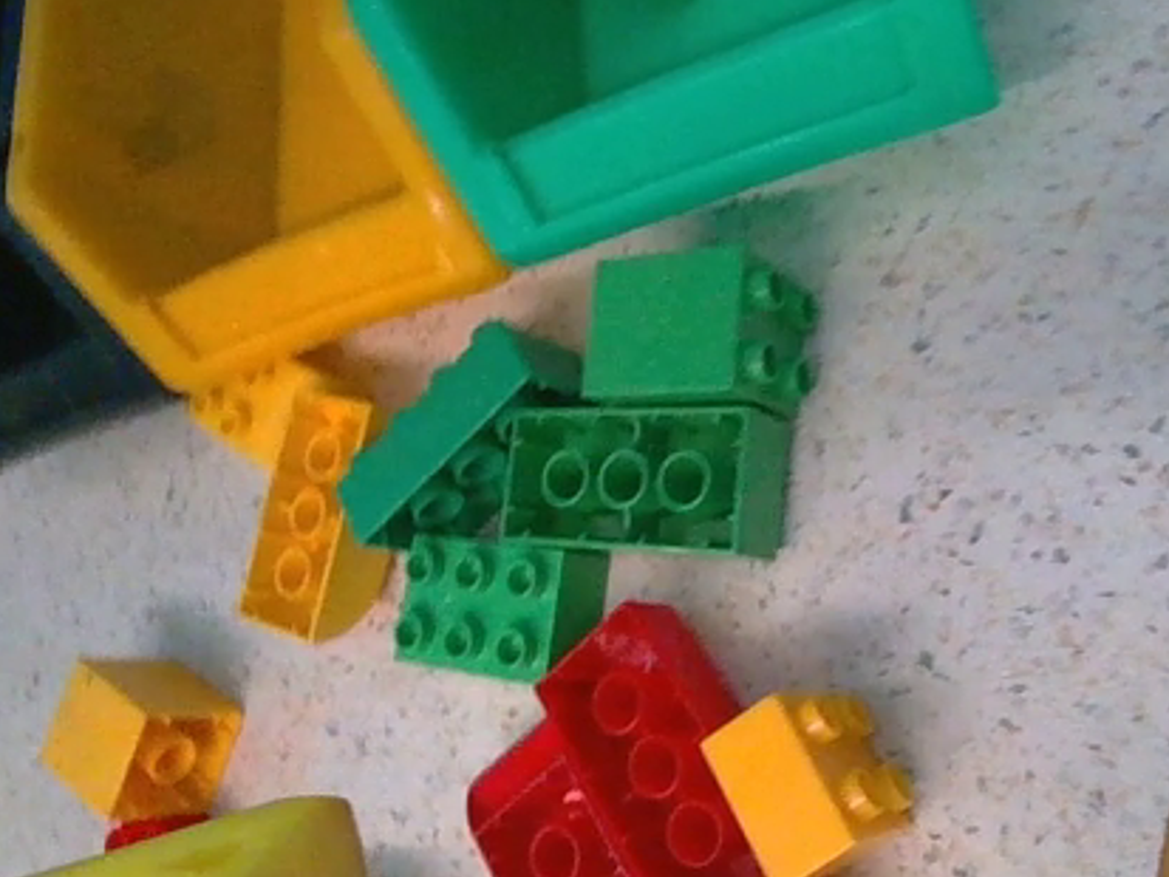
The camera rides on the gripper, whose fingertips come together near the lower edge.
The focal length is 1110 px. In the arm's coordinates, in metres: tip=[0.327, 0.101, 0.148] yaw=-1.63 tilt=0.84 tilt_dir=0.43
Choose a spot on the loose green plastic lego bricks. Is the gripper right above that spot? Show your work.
Loose green plastic lego bricks: at (643, 479)
Spot straight below the gripper: (1093, 786)
Error right in the picture ≈ -0.093 m
Error up in the picture ≈ 0.068 m
Picture right, in the arm's axes = (cos(yaw), sin(yaw)) = (cos(-1.63), sin(-1.63)) = (-0.059, -0.998)
Picture up, in the arm's axes = (-sin(yaw), cos(yaw)) = (0.998, -0.059)
Move = error right × picture right + error up × picture up = -0.093 × (-0.059, -0.998) + 0.068 × (0.998, -0.059) = (0.073, 0.089) m
Target = tip + move = (0.327, 0.101) + (0.073, 0.089) = (0.400, 0.190) m
Length of the move = √(0.073² + 0.089²) = 0.115 m
Lined up (within 0.02 m)? 0.115 ≥ 0.02, so no
